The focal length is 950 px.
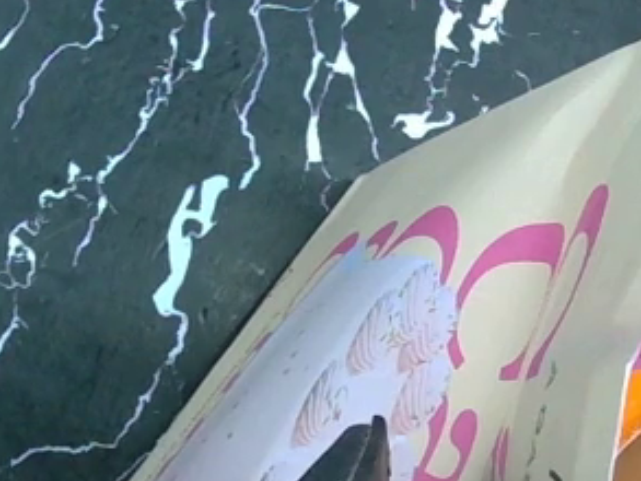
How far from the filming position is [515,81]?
1.188ft

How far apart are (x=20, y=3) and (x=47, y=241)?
0.261 feet

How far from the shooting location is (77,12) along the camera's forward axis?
34.0 cm

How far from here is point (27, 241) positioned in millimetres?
327

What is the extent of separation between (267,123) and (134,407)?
0.11m

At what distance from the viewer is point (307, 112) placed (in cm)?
34.8

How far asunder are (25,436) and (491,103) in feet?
0.66

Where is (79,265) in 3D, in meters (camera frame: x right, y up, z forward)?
(-0.078, -0.009, 0.329)

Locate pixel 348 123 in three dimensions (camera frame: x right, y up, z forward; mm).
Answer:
(12, 42, 350)

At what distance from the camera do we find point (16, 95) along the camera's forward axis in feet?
1.09

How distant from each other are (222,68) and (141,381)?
0.367 ft

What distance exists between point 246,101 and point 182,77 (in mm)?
23

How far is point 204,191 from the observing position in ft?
1.11

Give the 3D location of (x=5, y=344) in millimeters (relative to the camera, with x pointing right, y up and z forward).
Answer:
(-101, -35, 322)

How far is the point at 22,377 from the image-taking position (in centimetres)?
32.1

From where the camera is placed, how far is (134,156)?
33.6 centimetres

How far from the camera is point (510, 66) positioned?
0.36 metres
